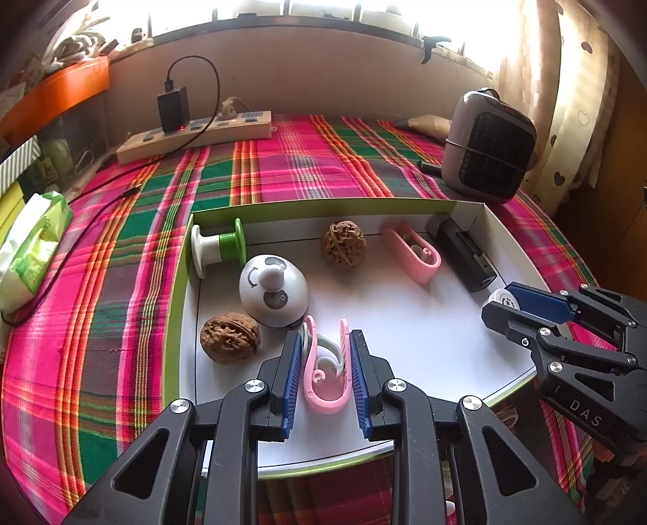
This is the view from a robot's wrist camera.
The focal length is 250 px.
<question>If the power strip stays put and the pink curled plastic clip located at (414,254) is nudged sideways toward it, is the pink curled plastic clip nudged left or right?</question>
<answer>left</answer>
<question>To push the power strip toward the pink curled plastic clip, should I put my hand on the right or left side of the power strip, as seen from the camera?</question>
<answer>left</answer>
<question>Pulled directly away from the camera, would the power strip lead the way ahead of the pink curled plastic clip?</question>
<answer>yes</answer>
